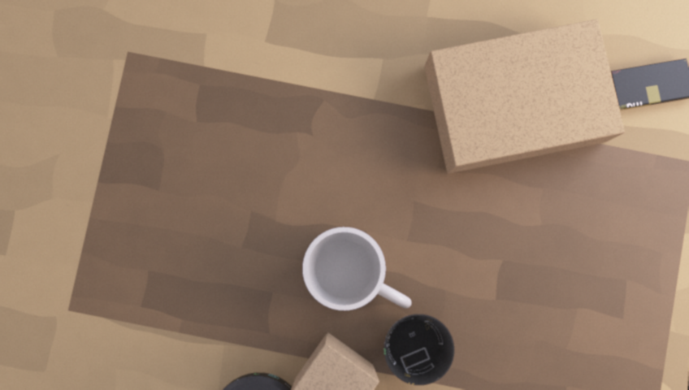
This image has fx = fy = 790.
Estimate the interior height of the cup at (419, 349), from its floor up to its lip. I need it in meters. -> 0.049
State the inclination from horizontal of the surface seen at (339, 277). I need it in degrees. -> 0
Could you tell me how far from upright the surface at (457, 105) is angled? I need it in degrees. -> 90
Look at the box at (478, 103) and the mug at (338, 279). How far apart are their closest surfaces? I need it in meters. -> 0.098
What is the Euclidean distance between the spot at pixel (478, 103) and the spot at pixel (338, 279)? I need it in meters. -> 0.204
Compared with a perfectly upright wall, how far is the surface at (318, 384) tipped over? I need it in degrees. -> 90
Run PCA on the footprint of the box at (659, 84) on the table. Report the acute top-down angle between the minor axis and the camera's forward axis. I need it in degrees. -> 10
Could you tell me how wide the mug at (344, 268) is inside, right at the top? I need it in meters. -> 0.063
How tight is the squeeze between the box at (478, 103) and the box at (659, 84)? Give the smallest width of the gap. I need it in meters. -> 0.015
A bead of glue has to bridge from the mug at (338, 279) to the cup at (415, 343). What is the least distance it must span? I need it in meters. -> 0.007
